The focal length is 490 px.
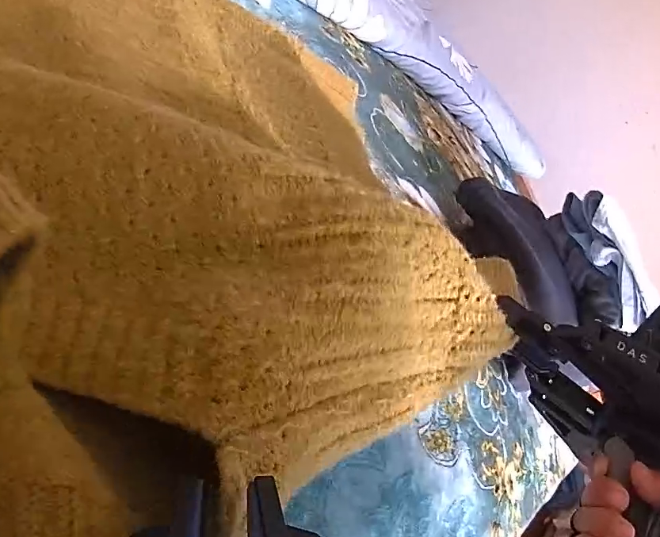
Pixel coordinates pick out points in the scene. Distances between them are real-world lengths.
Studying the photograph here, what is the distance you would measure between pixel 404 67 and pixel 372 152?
1.112 ft

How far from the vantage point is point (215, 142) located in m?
0.161

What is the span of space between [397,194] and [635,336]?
0.857 feet

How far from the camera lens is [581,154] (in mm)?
2130

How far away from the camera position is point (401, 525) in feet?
0.865

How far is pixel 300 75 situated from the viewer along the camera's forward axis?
39.5 cm

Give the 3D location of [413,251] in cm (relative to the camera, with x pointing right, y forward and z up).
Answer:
(3.7, 21.4, 0.8)

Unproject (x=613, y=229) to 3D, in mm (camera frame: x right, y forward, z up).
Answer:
(306, 458, 55)

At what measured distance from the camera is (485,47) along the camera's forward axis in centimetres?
250.9

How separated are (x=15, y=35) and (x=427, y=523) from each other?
14.79 inches

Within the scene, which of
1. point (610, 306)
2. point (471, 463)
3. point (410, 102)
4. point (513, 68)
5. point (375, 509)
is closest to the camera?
point (375, 509)

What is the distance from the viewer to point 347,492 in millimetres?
237

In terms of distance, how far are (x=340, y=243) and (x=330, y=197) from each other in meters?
0.018

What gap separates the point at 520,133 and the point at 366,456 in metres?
1.001

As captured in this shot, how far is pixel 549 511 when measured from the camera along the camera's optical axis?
5.574 ft

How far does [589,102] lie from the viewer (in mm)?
2112

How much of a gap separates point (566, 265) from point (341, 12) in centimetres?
41.2

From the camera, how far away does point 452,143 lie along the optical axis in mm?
765

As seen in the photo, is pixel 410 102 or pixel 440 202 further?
pixel 410 102

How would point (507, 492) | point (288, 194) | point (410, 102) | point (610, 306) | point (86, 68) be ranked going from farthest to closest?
point (410, 102) → point (610, 306) → point (507, 492) → point (86, 68) → point (288, 194)

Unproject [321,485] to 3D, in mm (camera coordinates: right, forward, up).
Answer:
(-1, 224, -106)

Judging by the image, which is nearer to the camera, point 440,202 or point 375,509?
point 375,509

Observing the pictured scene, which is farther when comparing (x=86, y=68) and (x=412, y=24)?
(x=412, y=24)
